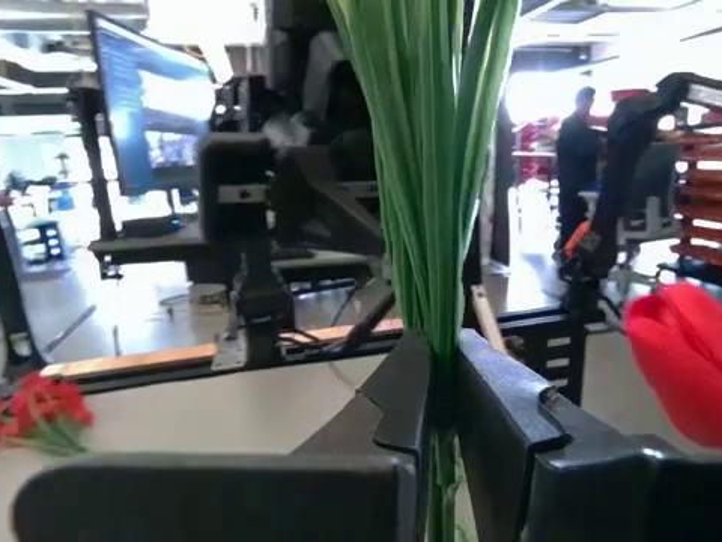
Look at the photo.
**How far does the point at (418, 107) lie from the point of view of this shot?
[A] 95 millimetres
[B] 142 millimetres**
A

**How far does the point at (442, 244) lie from the point of view of this shot?
[A] 96 millimetres
[B] 137 millimetres**
A

**How far does the point at (83, 57) lie from the point of view of this shot?
[A] 9453 millimetres
[B] 2482 millimetres
[C] 4844 millimetres**
C

**How far does the point at (233, 39) lie from the point of view of this shot?
[A] 3175 millimetres
[B] 4774 millimetres**
B

**How far does the point at (221, 202) lie from the point of view of this shot?
[A] 191 millimetres
[B] 278 millimetres**
B

